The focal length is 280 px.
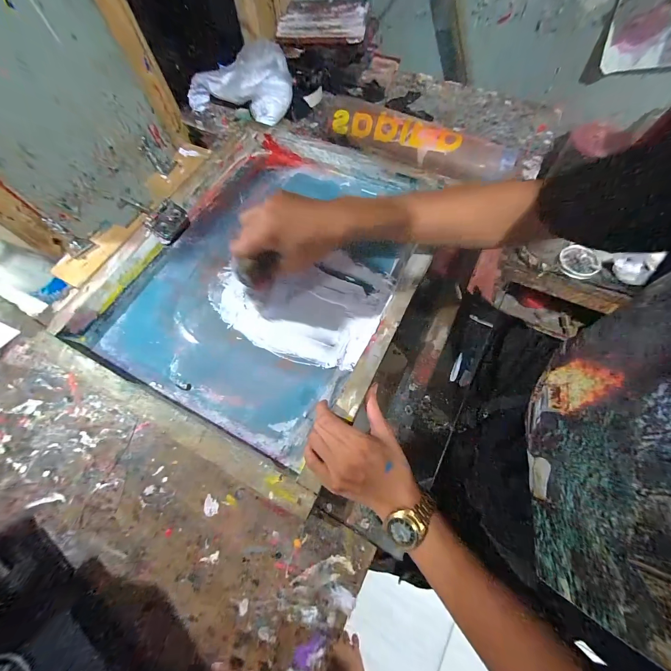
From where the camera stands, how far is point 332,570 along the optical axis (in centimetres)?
31.2

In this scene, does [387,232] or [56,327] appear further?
[56,327]

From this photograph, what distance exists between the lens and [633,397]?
22.5cm

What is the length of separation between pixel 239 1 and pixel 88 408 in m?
0.940

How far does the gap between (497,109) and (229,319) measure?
68.9 centimetres

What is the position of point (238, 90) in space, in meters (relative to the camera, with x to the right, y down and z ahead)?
(-0.209, -0.528, 0.607)

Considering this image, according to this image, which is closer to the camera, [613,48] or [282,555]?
[282,555]

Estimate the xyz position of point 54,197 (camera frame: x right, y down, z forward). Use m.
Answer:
(-0.484, -0.238, 0.486)

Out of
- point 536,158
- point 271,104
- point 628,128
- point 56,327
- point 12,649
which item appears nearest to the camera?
point 12,649

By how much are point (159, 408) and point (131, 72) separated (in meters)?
0.612

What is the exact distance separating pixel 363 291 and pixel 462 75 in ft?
2.472

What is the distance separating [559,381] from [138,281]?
60.5 cm

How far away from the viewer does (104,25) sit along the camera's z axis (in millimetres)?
456

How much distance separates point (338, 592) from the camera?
0.997 ft

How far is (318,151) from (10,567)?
0.711m

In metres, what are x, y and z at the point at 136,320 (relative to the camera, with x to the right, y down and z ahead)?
(-0.310, -0.023, 0.439)

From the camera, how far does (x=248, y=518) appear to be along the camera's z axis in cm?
33.5

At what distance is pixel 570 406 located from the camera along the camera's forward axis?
0.922 ft

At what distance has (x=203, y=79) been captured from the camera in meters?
0.604

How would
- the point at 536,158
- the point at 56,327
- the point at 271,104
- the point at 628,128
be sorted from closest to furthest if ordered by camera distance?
the point at 56,327, the point at 536,158, the point at 271,104, the point at 628,128

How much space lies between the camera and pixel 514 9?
25.40 inches

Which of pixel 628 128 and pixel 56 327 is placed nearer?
pixel 56 327

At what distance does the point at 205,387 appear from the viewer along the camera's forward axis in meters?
0.396
